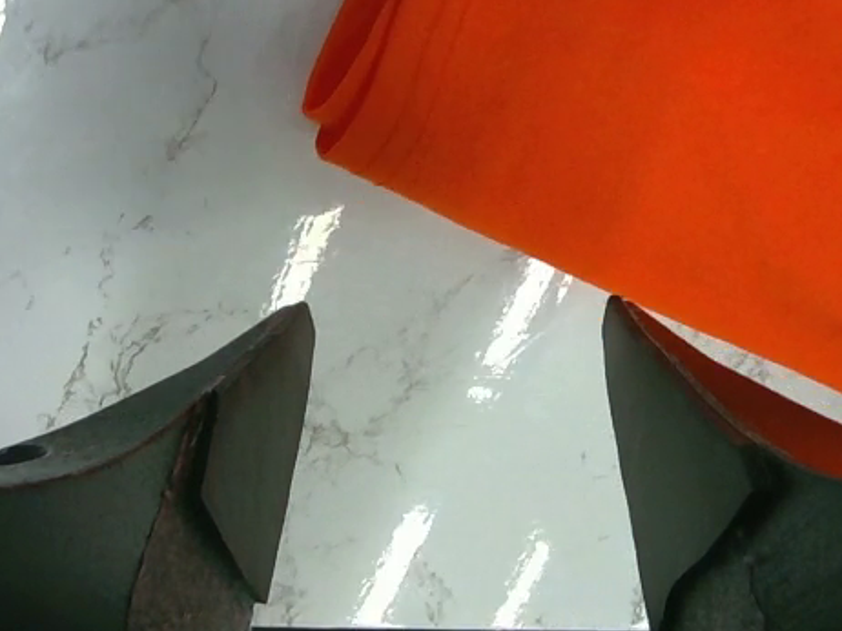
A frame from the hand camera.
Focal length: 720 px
the orange cloth @ (697, 46) offset left or right of the jaws - 0.071 m right
remaining end effector advance to the orange cloth @ (697, 46) - 0.095 m
